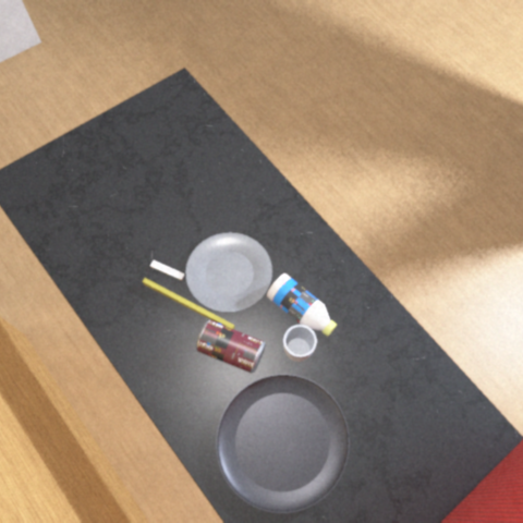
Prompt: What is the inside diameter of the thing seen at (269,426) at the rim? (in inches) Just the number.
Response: 9.6

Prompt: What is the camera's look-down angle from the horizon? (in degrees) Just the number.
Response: 66

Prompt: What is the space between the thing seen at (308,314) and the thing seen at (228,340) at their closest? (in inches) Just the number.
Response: 3.0

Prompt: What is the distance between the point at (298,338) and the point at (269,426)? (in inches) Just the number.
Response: 7.1

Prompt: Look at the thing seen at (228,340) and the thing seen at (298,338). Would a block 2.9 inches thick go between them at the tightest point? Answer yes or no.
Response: no

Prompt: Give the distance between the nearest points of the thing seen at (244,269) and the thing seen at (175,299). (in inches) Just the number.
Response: 0.3

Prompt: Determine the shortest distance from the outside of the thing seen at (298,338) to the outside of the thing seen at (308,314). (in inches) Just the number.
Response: 0.4

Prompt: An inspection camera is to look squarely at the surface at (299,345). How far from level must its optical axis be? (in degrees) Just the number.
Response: 89

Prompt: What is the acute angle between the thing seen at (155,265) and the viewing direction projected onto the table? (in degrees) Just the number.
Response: 65

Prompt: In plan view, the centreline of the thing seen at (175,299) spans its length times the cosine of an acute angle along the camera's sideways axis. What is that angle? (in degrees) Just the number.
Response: 29

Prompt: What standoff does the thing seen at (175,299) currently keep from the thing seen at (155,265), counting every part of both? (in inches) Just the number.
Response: 1.3

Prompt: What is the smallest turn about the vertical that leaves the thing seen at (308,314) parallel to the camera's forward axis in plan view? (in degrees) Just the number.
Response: 49

